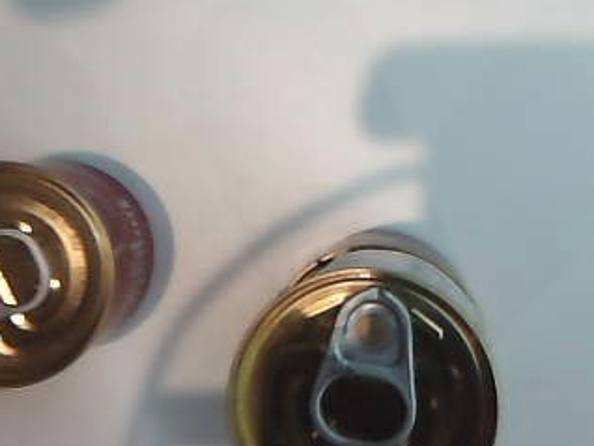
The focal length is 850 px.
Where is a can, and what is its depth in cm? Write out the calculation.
Location: (23, 262)
Edge pixels: (21, 163), (21, 385)
Size in the image = 385 - 163 = 222 px
True size ≈ 5.3 cm
Distance from the camera = focal length * true size / size in the image = 850 * 5.3 / 222 = 20.3 cm
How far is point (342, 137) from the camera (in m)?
0.24
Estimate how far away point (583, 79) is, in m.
0.23
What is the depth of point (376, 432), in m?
0.17
